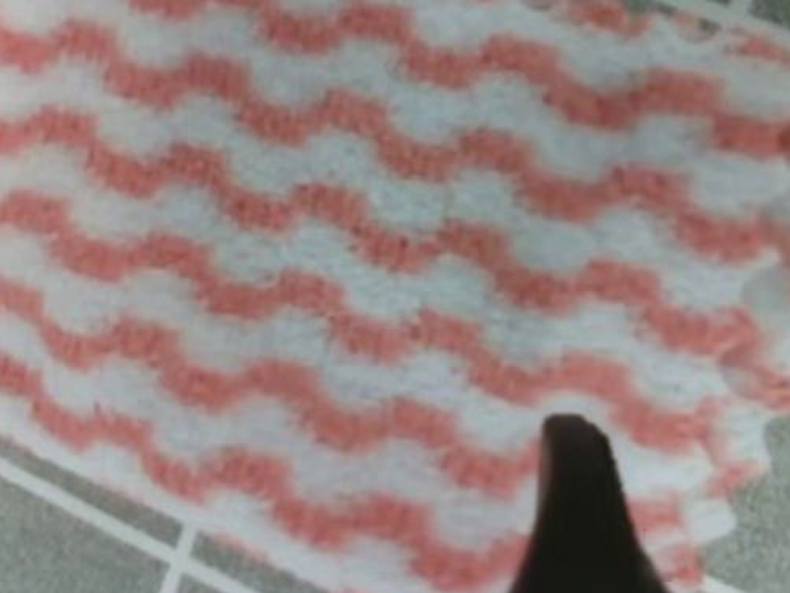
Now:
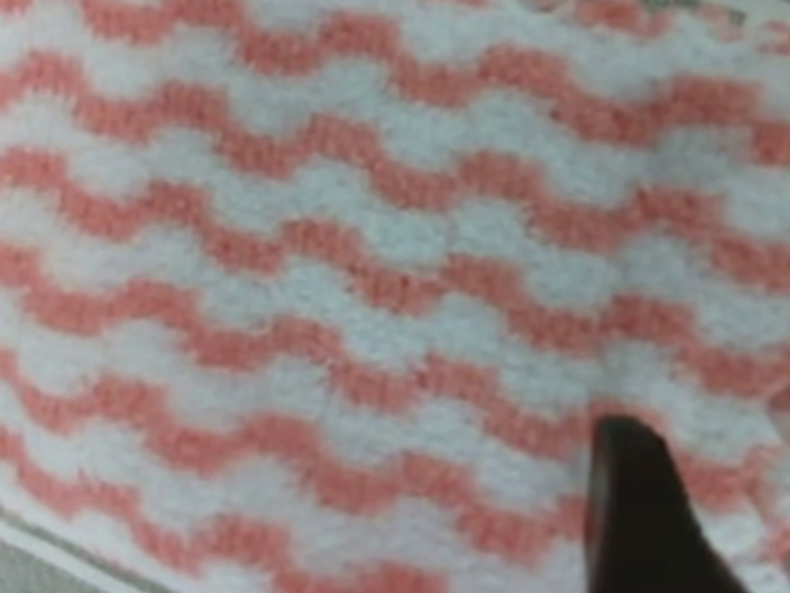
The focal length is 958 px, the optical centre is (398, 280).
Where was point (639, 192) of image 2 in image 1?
[616, 169]
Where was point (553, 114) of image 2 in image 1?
[545, 98]
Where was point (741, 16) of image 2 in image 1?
[715, 26]
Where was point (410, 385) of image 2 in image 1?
[403, 336]
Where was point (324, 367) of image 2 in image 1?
[325, 319]
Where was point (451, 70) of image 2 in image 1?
[457, 54]
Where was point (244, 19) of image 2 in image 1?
[269, 1]
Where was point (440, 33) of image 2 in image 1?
[448, 24]
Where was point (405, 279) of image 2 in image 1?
[404, 240]
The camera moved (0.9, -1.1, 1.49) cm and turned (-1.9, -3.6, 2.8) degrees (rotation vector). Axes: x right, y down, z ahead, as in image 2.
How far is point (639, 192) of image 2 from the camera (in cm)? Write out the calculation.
Same point in image 1: (616, 169)
Lens distortion: small
Without the rotation = (616, 169) rotated by (1.9, 3.6, -2.8) degrees = (675, 122)
Parallax in y = 122 − 192 = -70 px
Pixels from centre = 122 − 280 = -158 px
Depth = (focal length × move down − pixels from centre × move ahead) ÷ parallax = (958 × (-1.1) − (-158) × 1.49) ÷ (-70) = (-1053.8 − (-235.42)) ÷ (-70) = -818.38 ÷ (-70) = 11.7 cm
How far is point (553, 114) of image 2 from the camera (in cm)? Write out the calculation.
Same point in image 1: (545, 98)
Lens distortion: small
Without the rotation = (545, 98) rotated by (1.9, 3.6, -2.8) degrees = (598, 54)
Parallax in y = 54 − 114 = -60 px
Pixels from centre = 54 − 280 = -226 px
Depth = (focal length × move down − pixels from centre × move ahead) ÷ parallax = (958 × (-1.1) − (-226) × 1.49) ÷ (-60) = (-1053.8 − (-336.74)) ÷ (-60) = -717.06 ÷ (-60) = 12.0 cm
